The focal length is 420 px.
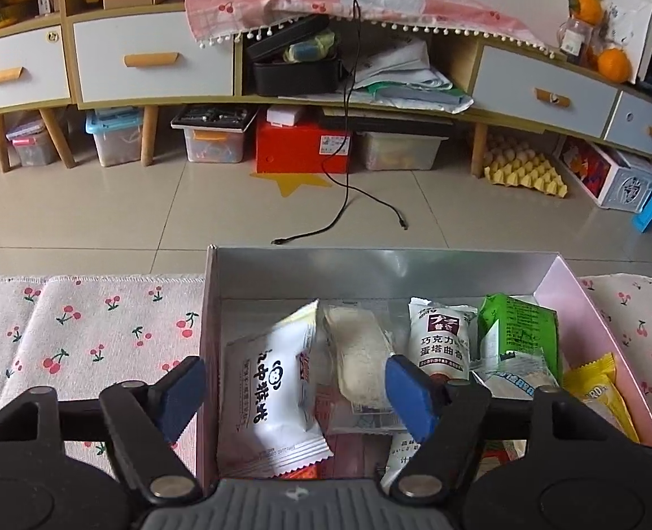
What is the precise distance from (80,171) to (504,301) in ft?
3.389

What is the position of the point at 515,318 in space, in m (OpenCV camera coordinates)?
(0.110, 0.031, 0.225)

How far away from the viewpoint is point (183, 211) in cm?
85.4

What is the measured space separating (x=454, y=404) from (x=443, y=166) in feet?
3.589

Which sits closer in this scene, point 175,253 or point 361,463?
point 361,463

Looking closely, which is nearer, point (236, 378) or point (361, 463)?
point (361, 463)

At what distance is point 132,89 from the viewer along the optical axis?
79.5 cm

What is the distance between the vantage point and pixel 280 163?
965mm

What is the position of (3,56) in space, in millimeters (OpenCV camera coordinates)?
(-723, -483, 658)

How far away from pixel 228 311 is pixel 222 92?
0.728 metres

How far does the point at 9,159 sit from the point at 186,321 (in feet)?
3.507

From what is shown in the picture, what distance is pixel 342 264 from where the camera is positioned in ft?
0.836

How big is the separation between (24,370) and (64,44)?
0.823 meters

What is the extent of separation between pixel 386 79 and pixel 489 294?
71.8 centimetres

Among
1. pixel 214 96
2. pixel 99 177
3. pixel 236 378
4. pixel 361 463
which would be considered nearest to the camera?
pixel 361 463

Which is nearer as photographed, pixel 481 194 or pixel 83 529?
pixel 83 529

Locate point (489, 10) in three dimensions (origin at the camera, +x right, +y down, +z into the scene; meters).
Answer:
(0.405, -0.606, 0.821)

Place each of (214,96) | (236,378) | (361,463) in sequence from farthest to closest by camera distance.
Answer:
1. (214,96)
2. (236,378)
3. (361,463)

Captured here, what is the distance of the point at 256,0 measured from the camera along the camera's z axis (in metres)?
0.712

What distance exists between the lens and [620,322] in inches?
11.66

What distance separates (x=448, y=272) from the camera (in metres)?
0.272

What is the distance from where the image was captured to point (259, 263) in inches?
9.45

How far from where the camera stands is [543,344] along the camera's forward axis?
0.685ft
